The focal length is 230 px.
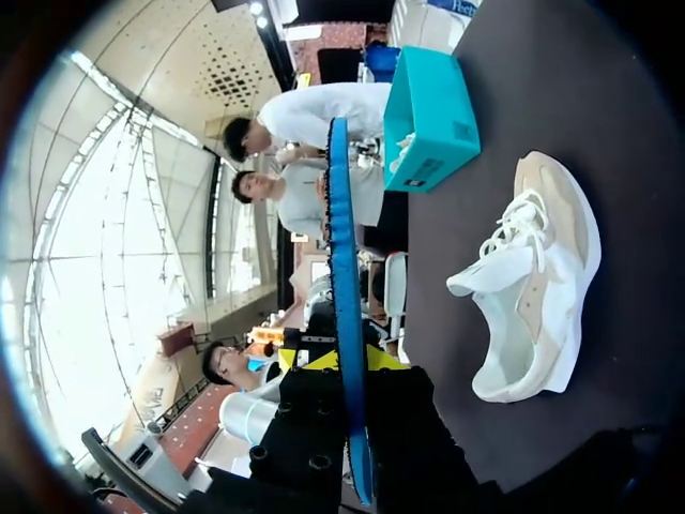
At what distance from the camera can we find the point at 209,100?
3.896 metres

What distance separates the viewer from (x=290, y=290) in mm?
7699

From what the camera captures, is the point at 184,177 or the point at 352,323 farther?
the point at 184,177

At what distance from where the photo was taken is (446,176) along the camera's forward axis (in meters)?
0.521

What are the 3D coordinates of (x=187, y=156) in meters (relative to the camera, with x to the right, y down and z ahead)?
(-4.518, -2.836, 4.228)

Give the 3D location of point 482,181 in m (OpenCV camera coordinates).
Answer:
(0.243, -0.160, 0.370)

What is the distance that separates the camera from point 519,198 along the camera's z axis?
0.182 m

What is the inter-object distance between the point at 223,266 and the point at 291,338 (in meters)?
6.968

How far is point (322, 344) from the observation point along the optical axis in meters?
0.286

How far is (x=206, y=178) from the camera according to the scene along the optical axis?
5.086 metres

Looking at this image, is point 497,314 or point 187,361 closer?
point 497,314

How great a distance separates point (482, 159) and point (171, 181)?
245.39 inches

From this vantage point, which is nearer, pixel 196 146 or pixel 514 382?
pixel 514 382

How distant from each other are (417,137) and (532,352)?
37.5 centimetres

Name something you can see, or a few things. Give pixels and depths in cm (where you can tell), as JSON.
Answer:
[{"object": "insole", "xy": [339, 269]}, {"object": "shoe", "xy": [535, 288], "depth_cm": 14.5}]

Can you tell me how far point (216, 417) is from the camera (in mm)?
2283

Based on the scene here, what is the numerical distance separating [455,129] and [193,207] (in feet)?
21.405

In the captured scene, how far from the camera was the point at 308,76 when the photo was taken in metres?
4.804
